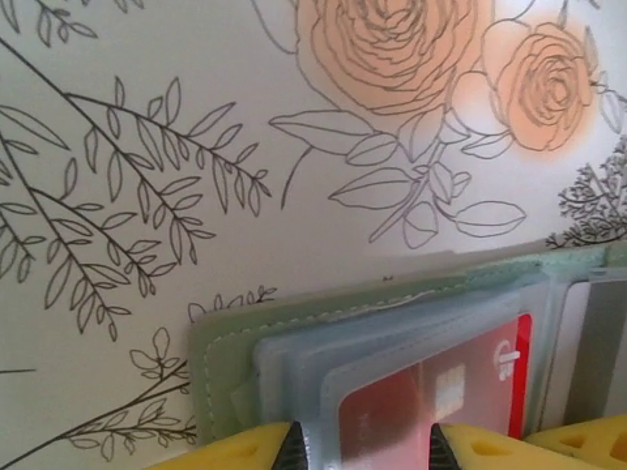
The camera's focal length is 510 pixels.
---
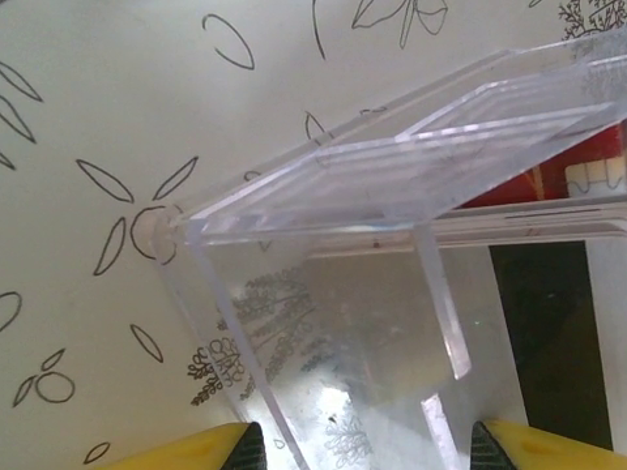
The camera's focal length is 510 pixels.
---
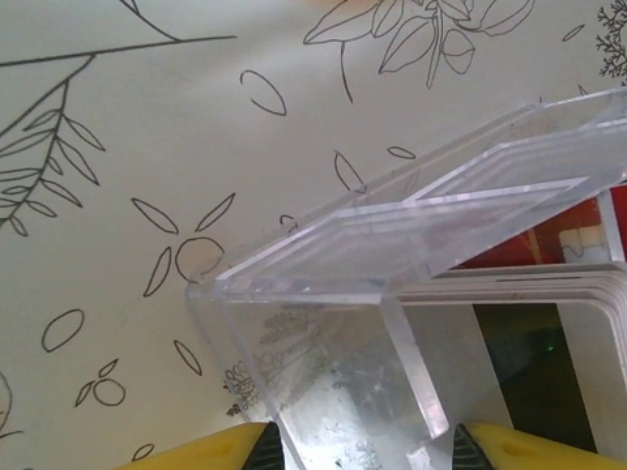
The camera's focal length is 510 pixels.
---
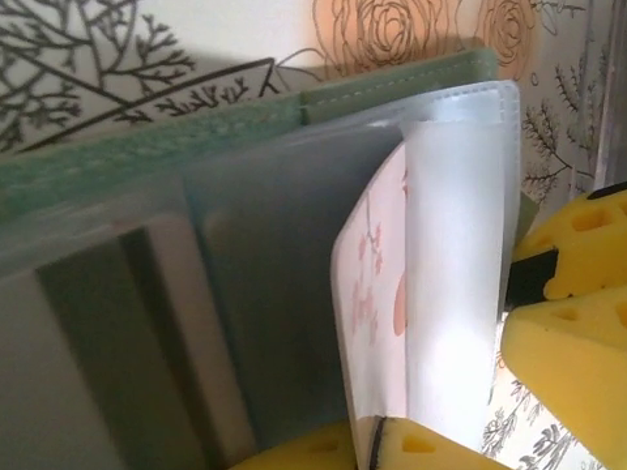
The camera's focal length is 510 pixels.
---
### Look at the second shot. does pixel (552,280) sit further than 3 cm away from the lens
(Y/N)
Y

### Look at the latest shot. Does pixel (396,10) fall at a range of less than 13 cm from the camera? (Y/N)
Y

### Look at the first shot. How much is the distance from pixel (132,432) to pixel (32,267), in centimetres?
~3.4 cm

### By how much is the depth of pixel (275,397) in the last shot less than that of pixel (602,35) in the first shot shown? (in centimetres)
2.0 cm

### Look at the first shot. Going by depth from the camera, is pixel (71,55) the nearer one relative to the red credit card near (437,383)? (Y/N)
Y

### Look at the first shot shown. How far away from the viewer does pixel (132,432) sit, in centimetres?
~9.1 cm

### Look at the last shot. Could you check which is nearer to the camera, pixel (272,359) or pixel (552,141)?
Pixel (272,359)

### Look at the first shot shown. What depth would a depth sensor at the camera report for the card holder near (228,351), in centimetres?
~9.4 cm

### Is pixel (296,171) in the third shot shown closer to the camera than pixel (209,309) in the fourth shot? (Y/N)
N

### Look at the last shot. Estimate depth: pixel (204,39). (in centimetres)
~7.2 cm

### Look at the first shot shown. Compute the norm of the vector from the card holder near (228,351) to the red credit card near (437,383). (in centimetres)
~4.2 cm

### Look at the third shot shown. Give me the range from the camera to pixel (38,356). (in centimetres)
~8.8 cm

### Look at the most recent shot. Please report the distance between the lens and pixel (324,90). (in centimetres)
~8.7 cm

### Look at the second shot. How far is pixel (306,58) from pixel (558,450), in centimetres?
~7.9 cm

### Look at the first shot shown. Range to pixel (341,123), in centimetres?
~9.2 cm

